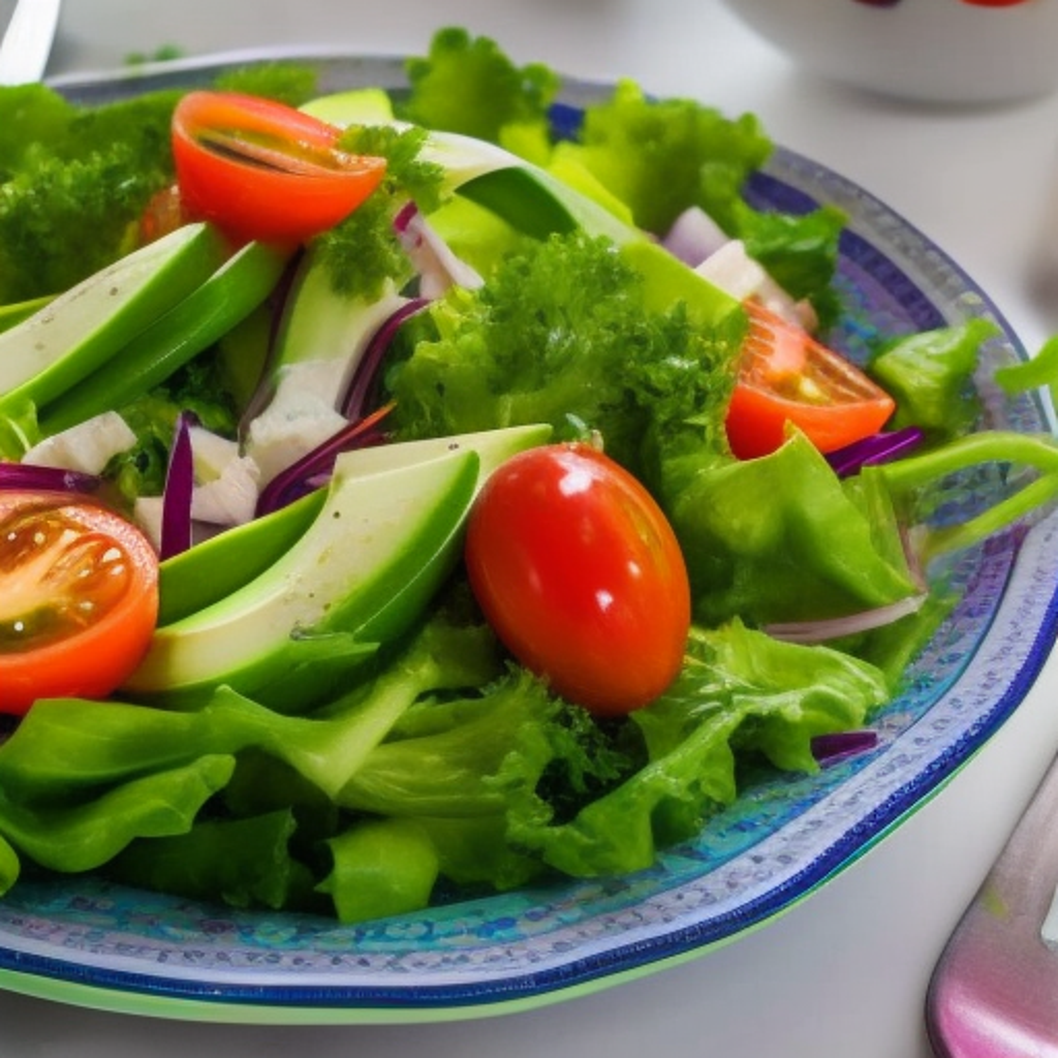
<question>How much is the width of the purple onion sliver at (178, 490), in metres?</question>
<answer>0.003 metres</answer>
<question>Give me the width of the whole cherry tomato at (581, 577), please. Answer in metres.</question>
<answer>0.024 metres</answer>
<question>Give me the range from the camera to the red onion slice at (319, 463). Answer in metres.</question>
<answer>0.300 metres</answer>
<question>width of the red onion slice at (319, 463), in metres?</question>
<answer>0.004 metres</answer>
